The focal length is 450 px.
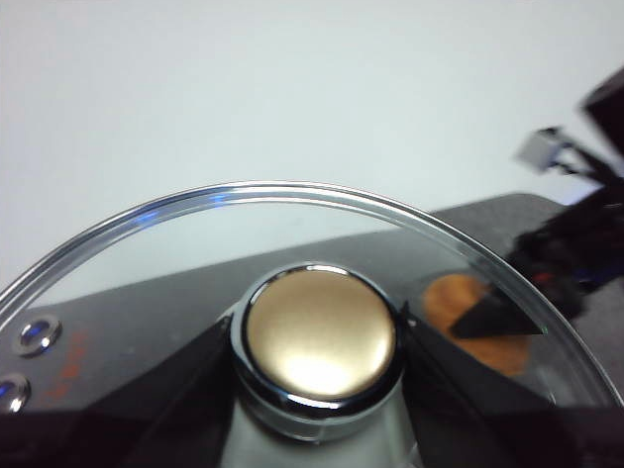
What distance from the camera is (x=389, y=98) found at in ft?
2.753

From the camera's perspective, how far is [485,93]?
91.5cm

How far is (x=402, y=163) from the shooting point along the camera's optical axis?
3.014ft

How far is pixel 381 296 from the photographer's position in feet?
0.383

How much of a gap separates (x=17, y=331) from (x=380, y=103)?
750mm

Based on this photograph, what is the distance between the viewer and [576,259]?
0.308 meters

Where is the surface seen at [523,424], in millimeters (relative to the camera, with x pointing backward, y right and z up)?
(-64, 30, -27)

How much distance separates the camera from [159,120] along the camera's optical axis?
687 millimetres

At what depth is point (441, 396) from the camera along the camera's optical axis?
92mm

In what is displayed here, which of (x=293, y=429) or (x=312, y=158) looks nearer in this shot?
(x=293, y=429)

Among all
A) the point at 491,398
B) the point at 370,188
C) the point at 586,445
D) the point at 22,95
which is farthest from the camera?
the point at 370,188

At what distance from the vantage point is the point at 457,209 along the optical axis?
3.386ft

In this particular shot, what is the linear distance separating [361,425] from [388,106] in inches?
31.74

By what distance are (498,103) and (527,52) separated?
10.7 centimetres

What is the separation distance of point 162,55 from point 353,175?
0.401 meters

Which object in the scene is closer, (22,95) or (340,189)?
(340,189)

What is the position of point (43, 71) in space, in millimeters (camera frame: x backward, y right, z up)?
(-598, -353, 214)
